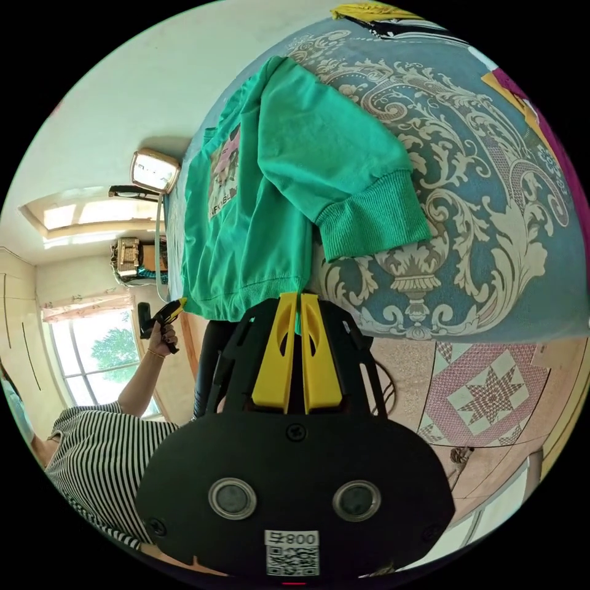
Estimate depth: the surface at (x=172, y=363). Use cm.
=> Looking through the camera, the surface at (x=172, y=363) is about 341 cm away.
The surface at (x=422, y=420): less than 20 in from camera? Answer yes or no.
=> No.
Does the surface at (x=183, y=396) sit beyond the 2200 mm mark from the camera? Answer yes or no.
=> Yes.
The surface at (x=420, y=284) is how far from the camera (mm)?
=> The surface at (x=420, y=284) has a depth from the camera of 163 mm.
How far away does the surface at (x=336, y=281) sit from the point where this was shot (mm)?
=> The surface at (x=336, y=281) appears at a camera distance of 226 mm.
